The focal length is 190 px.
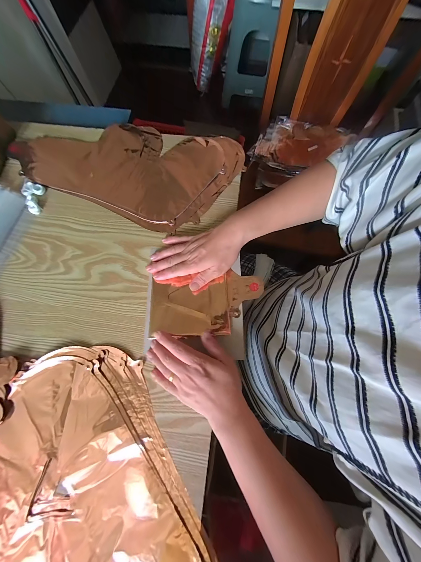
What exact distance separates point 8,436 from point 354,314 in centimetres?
51.1

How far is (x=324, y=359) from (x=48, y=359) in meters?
0.403

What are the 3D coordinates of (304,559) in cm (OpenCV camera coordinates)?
(9.4, 27.9, 19.5)

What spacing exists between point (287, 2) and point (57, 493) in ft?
4.269

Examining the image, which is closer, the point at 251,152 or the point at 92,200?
the point at 92,200

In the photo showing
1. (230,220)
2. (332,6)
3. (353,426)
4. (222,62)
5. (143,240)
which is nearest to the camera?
(353,426)

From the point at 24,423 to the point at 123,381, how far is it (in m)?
0.158

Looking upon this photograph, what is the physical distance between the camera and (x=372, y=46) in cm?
61.5

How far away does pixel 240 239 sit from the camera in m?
0.302

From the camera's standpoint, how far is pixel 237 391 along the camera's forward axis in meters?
0.266

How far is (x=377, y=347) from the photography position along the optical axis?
0.182 metres

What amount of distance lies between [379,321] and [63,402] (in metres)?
0.433

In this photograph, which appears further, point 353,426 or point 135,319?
point 135,319

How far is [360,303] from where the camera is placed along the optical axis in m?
0.209

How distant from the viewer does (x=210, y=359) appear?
0.277 metres

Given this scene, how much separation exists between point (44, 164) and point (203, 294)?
44.9 cm

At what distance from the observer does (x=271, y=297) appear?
44.3cm

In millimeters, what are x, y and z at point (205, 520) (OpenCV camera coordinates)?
(-15, 713, 576)

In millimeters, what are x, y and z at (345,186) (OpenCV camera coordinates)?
(183, -128, 267)

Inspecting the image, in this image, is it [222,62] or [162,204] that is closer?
[162,204]

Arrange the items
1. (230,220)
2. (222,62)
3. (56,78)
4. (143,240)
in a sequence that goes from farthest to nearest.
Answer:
(222,62)
(56,78)
(143,240)
(230,220)

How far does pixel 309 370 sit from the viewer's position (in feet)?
0.839

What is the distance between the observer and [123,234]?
376 millimetres
